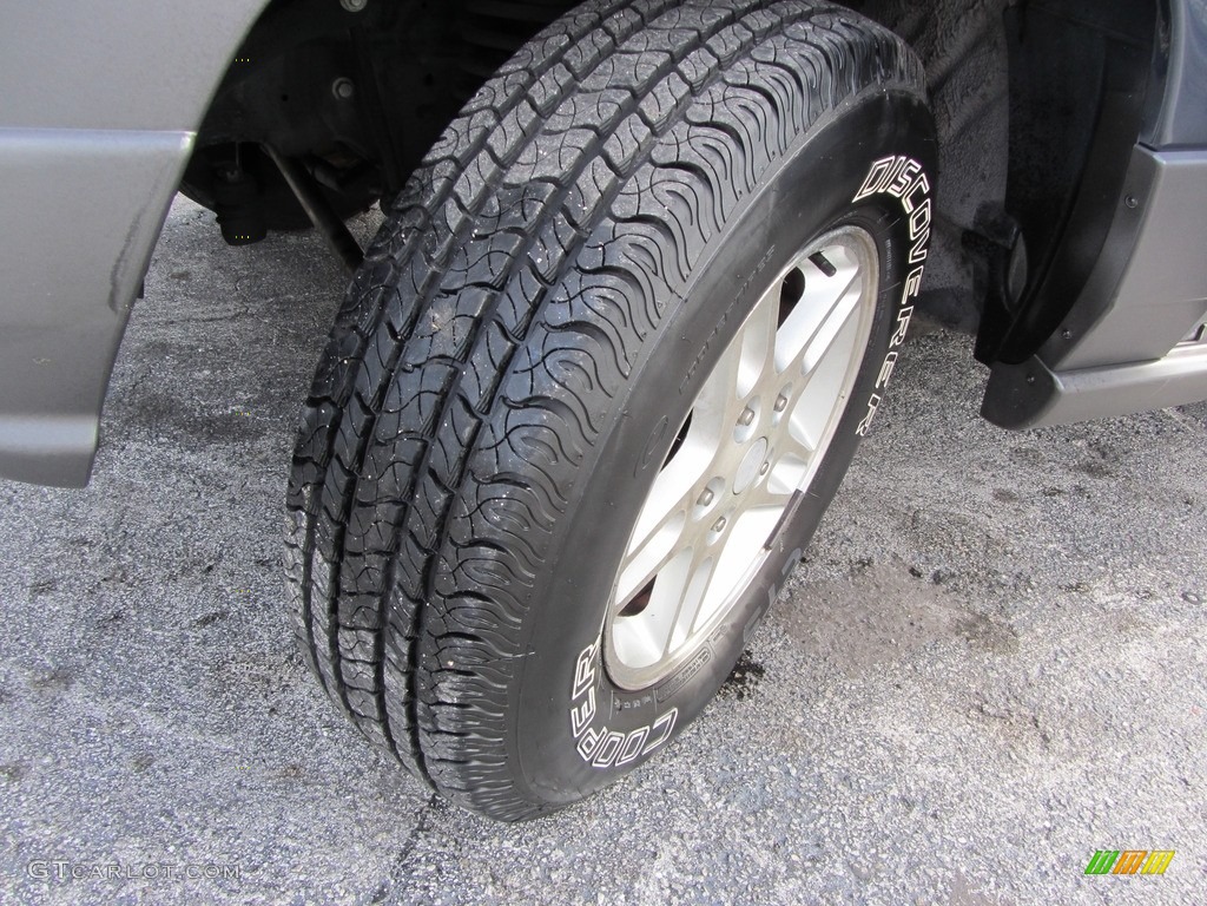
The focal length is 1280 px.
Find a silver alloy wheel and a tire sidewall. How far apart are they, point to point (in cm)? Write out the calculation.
Silver alloy wheel: pixel (741, 458), depth ≈ 116.5 cm
Tire sidewall: pixel (648, 419), depth ≈ 93.6 cm
Offset in the image plane ≈ 9.7 cm
Depth offset = 116.5 − 93.6 = 22.9 cm
Straight-line distance = √(offset in the image plane² + depth offset²) = √(9.7² + 22.9²) = 24.9 cm
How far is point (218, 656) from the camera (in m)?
1.310
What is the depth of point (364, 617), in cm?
100.0
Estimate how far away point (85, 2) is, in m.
0.778
